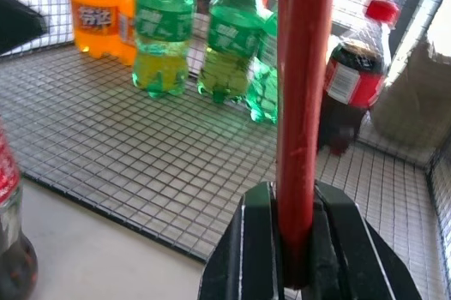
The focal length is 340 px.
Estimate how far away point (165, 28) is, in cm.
32.4
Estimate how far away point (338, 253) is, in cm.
6.7
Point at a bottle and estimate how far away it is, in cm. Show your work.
Position in the image: (166, 3)
Endpoints: (135, 25), (191, 27)
Size in the image = √((191 − 135)² + (27 − 25)²) = 56 px
True size ≈ 5.3 cm
Depth = focal length × true size ÷ size in the image = 340 × 5.3 ÷ 56 = 32.2 cm
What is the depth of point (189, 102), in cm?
37.6
